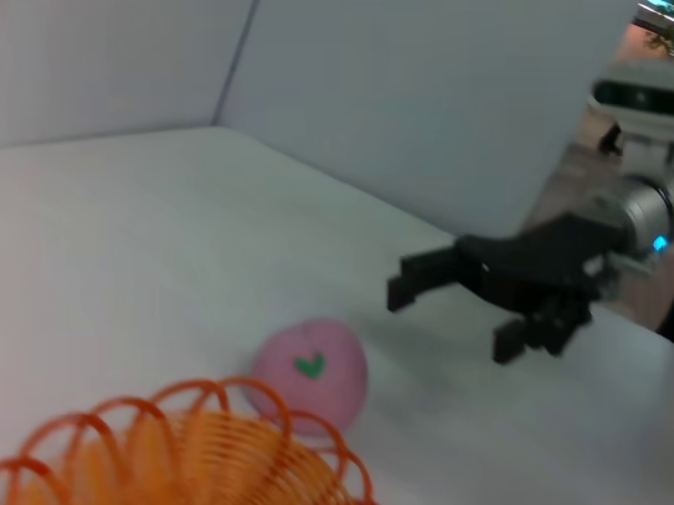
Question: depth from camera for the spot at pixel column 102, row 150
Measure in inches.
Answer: 25.3

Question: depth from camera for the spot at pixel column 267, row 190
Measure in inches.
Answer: 27.7

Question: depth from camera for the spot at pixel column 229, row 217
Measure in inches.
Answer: 23.8

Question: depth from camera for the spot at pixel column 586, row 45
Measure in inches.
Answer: 27.7

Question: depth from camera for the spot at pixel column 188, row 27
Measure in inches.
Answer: 27.3

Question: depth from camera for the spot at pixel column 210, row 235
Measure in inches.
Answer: 22.1

